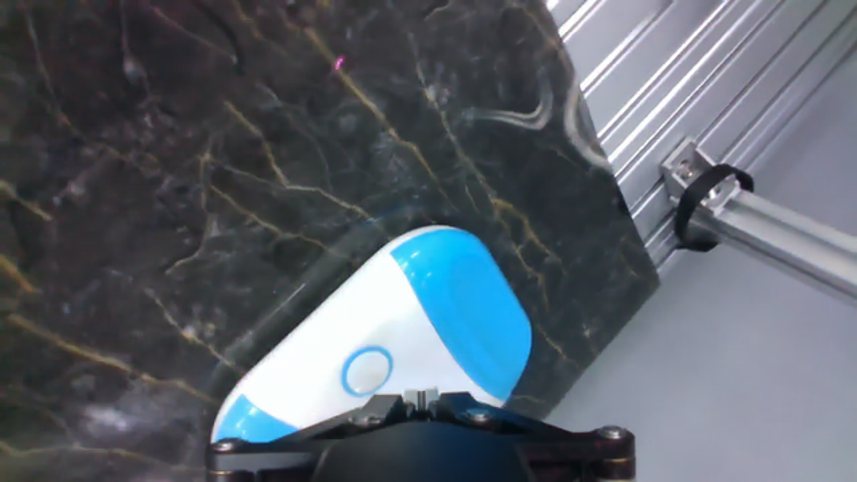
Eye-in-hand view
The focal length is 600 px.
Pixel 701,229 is 0.03m above the table.
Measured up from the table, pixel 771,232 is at 0.07m.
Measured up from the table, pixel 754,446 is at 0.10m.
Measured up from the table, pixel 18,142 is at 0.00m.
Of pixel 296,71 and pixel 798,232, pixel 296,71 is lower.
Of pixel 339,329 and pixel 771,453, pixel 339,329 is lower.
